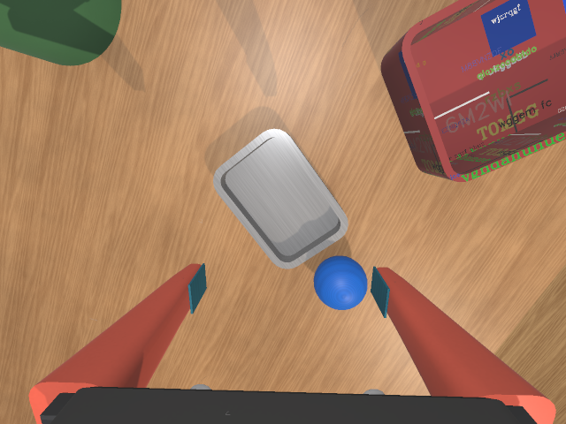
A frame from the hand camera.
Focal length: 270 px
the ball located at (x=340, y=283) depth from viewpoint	0.185 m.
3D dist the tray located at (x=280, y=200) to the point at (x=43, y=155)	0.192 m.
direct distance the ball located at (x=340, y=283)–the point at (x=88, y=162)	0.214 m.
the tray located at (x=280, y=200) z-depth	0.209 m.
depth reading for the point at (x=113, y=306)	0.248 m.
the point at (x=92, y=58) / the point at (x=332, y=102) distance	0.174 m.
